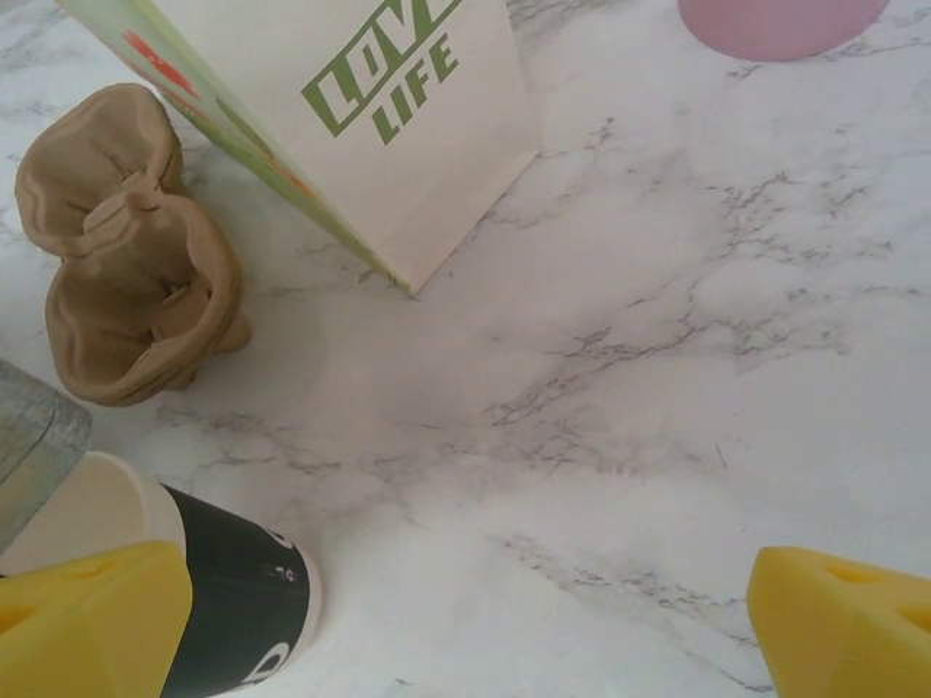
[INFO] the brown cup carrier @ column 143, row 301 depth along approach from the gripper tips (cm): 24.9
[INFO] required lateral move for the brown cup carrier: left
